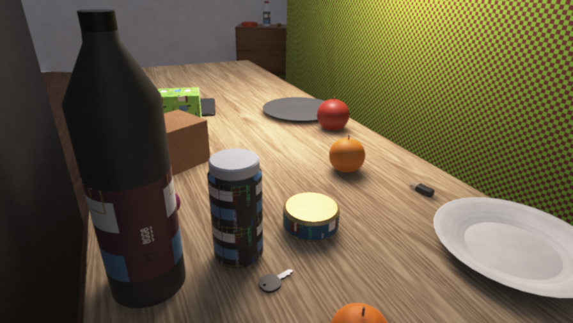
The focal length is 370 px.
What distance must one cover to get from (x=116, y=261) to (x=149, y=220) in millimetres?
61

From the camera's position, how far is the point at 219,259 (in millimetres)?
475

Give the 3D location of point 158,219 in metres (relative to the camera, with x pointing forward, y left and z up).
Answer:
(0.384, 0.134, -0.061)

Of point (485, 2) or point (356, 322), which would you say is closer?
point (356, 322)

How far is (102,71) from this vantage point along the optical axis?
0.32m

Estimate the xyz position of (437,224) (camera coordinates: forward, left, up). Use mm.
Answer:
(536, -221, -92)

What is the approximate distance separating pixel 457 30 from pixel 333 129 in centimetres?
37.7

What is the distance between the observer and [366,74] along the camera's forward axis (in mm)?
1225

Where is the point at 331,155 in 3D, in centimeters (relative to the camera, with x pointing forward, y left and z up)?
(70.1, -8.6, 1.2)

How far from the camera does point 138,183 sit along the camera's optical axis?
1.159ft

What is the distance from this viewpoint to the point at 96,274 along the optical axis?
1.520 feet

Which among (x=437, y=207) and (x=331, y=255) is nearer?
(x=331, y=255)

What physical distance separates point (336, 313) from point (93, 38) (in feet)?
1.11

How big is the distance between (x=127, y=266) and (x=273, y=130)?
1.882ft

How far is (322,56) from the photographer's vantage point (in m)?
1.46

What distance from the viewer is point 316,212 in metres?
0.53

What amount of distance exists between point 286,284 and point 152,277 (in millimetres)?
158

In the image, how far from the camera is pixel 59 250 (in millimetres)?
1156

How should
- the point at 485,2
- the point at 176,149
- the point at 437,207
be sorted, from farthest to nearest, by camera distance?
the point at 485,2 > the point at 176,149 > the point at 437,207

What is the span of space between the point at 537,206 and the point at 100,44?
851 mm

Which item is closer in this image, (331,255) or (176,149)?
(331,255)

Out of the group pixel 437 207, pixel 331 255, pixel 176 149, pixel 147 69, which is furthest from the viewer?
pixel 147 69

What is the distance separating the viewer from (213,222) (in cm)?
45.3
